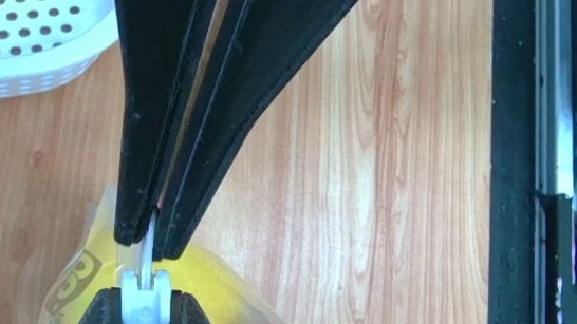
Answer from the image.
1. Where along the depth axis is the surface at [555, 190], counting from the camera? A rough figure will do.
44 centimeters.
2. Find the distance between the surface at [164, 311] and the camera. A rough figure will do.
12 centimeters.
3. Please tell me the depth of the surface at [309, 263] as seen from the camera. A rough figure will do.
39 centimeters.
4. depth check: the surface at [136, 136] beyond the surface at [513, 310]? Reply YES or NO.
NO.
5. How far away from the viewer does the surface at [421, 75] sit? A rough figure will do.
44 centimeters.
6. How much distance lies between the surface at [309, 263] and the surface at [164, 311], point to point? A rough figure will do.
27 centimeters.
7. what depth is the surface at [565, 89] at
A rough figure will do.
46 centimeters.
